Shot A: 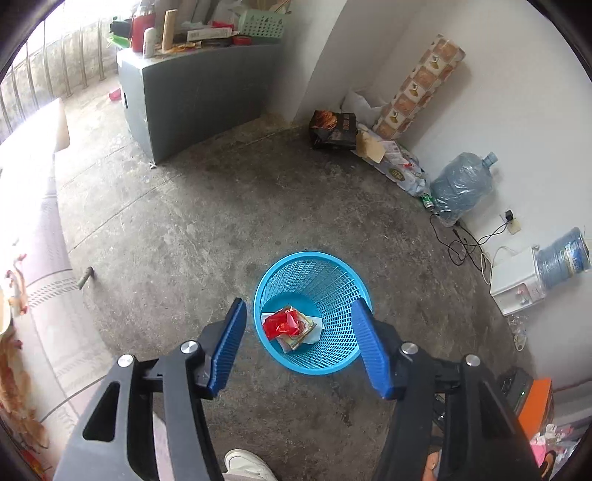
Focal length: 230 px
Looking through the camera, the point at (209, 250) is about 63.2 cm away.
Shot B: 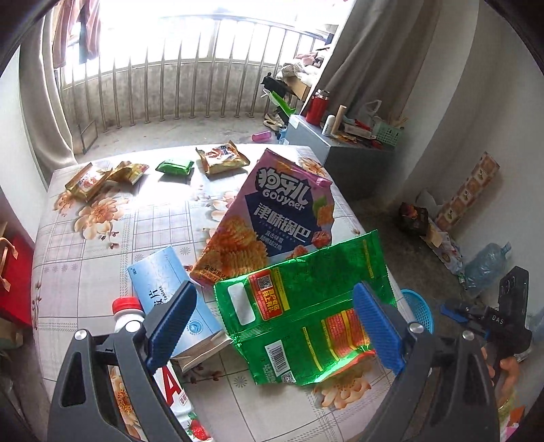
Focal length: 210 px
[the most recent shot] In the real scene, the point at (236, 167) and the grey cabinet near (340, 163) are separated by 66.2 cm, point to point.
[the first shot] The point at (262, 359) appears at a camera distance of 55.1 cm.
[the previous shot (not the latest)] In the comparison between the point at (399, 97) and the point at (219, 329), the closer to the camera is the point at (219, 329).
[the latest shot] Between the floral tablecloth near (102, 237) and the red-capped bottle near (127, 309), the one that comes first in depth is the red-capped bottle.
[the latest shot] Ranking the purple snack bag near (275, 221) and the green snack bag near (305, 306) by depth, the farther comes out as the purple snack bag.
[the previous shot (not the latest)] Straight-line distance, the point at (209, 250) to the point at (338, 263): 37.4 cm.
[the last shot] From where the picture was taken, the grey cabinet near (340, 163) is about 92.7 cm away.
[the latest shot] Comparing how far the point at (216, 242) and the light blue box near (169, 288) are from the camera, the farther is the point at (216, 242).
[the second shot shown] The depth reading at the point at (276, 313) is 23.3 cm.
